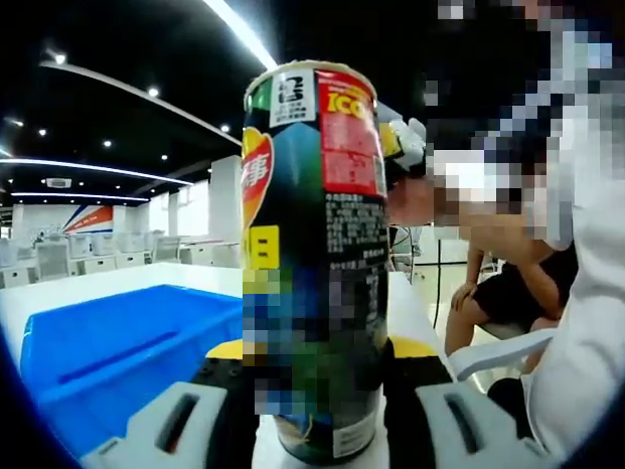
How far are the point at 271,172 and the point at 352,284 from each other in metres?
0.047

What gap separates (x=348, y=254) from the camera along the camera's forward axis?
69mm

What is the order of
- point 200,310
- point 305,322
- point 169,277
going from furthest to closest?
point 169,277 → point 200,310 → point 305,322

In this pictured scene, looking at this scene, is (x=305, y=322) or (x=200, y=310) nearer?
(x=305, y=322)

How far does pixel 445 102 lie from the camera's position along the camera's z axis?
2351 millimetres

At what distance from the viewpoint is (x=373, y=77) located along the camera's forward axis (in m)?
2.166

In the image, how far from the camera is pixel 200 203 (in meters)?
4.969

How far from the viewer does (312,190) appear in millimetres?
67

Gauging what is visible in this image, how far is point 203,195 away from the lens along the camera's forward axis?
4.959 m

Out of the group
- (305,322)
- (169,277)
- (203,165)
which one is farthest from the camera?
(203,165)

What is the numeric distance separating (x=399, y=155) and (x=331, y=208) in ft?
0.555

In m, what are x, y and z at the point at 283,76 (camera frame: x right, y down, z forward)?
(-0.013, -0.066, 0.070)

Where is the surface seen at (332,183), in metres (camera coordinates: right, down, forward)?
(0.007, -0.017, 0.068)

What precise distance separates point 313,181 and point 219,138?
14.481 feet

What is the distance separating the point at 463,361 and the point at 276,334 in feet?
1.171

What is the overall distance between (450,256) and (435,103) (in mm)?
3095

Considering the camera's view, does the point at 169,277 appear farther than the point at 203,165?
No

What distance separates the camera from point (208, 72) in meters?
1.810

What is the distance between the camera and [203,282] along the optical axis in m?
0.560

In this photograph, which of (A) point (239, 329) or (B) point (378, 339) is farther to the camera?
(A) point (239, 329)

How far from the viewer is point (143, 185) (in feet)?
15.412

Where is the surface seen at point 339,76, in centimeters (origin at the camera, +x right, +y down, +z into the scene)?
(1.1, -6.6, 7.1)

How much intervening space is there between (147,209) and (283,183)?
24.297 feet
